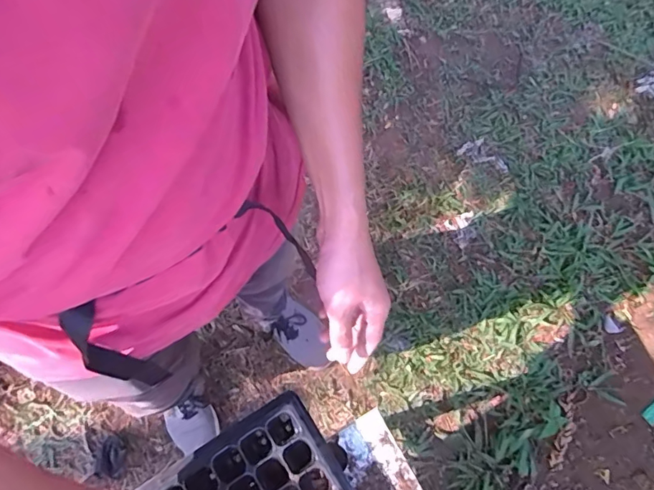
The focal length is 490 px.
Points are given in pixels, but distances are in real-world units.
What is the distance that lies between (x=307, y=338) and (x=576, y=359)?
2.146 feet

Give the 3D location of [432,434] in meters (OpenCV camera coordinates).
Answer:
(0.249, 0.448, 1.141)

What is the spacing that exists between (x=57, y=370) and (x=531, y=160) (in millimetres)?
1236

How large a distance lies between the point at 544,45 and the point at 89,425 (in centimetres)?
161.5

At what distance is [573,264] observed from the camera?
1.219m

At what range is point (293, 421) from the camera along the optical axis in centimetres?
51.0

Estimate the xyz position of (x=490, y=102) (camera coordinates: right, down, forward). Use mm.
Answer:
(485, -422, 1416)

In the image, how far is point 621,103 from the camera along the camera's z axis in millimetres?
1360

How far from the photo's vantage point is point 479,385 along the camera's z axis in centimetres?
116.1

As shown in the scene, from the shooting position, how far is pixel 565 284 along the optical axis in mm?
1206

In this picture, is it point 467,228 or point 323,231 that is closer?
point 323,231

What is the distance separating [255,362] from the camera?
125.3cm

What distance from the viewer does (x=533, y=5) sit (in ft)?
4.954

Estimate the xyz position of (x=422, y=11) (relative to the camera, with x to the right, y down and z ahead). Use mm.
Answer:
(302, -742, 1534)

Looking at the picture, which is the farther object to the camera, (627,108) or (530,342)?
(627,108)

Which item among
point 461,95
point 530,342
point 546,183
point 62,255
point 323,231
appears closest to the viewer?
point 62,255

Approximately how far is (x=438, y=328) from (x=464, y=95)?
27.92 inches

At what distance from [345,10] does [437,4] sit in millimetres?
1357

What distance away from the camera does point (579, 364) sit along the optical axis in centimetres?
113.6

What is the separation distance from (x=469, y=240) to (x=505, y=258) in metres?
0.106

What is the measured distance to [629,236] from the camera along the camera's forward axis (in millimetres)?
1221

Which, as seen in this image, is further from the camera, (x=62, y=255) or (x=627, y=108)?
(x=627, y=108)

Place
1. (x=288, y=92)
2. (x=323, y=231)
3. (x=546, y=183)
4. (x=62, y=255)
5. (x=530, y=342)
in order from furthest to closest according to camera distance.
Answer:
(x=546, y=183)
(x=530, y=342)
(x=323, y=231)
(x=288, y=92)
(x=62, y=255)
